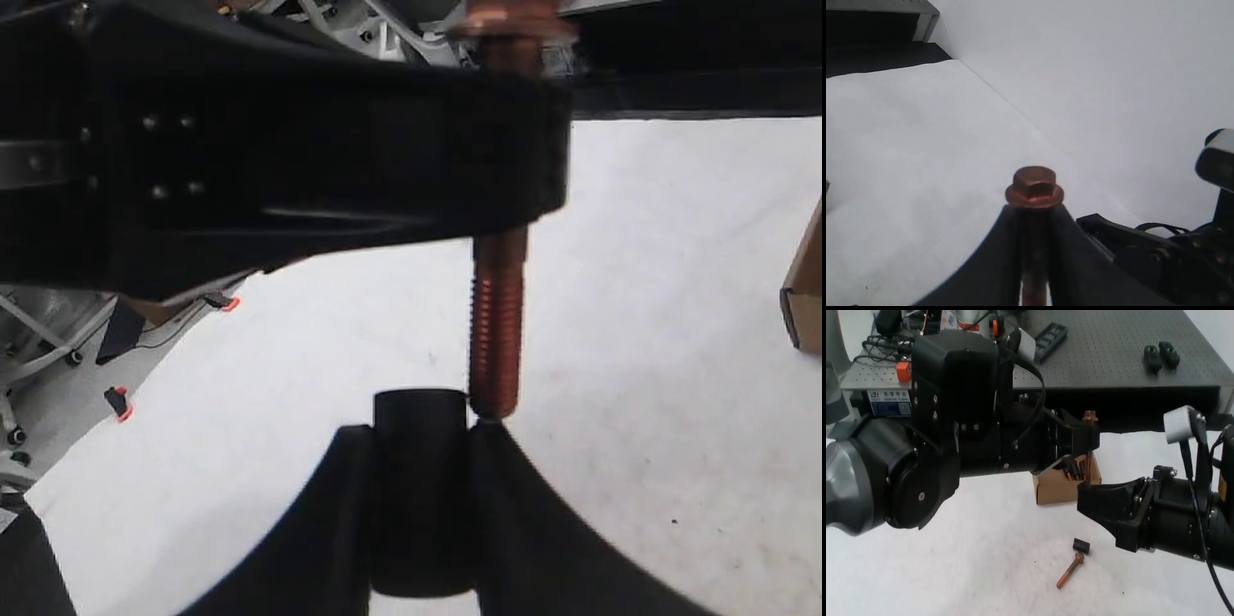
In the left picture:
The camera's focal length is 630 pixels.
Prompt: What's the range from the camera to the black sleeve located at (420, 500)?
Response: ~10.5cm

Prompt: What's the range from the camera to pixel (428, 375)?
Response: ~46.8cm

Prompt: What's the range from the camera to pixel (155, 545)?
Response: ~48.3cm

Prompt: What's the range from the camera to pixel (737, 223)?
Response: ~42.8cm

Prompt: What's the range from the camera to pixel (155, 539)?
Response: ~48.8cm

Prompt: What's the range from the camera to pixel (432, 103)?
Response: ~11.2cm

